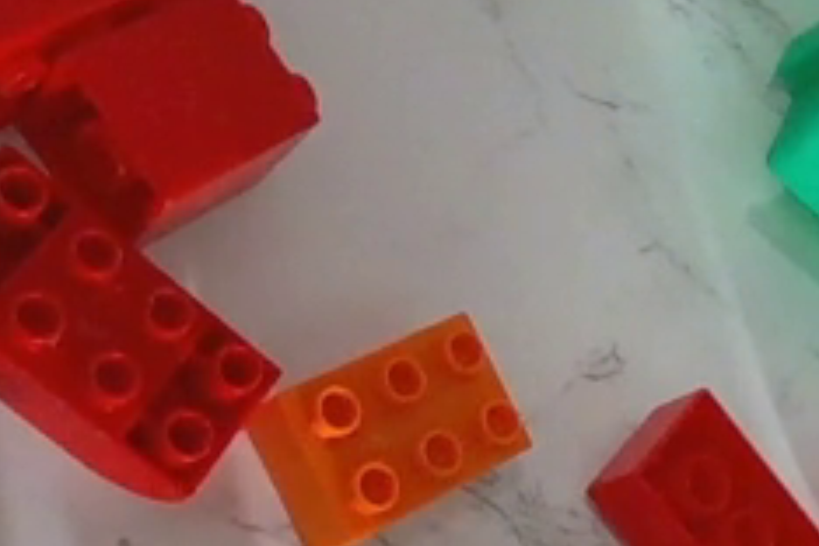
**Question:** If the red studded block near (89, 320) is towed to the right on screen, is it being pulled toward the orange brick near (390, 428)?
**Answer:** yes

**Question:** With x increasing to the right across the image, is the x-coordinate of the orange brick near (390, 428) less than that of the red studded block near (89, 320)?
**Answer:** no

